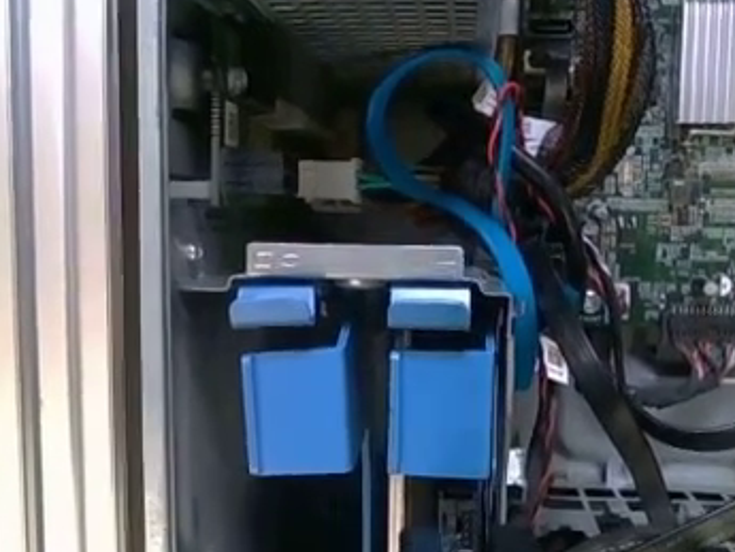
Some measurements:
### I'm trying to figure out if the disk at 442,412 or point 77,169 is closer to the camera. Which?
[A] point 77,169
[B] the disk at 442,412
B

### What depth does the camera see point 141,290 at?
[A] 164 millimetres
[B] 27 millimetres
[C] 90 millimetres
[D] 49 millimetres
A

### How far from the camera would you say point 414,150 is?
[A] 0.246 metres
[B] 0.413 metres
A

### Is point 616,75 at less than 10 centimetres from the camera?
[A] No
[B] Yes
A

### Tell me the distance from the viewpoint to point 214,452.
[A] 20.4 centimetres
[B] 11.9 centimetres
A

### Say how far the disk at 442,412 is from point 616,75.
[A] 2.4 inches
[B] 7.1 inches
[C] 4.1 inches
C

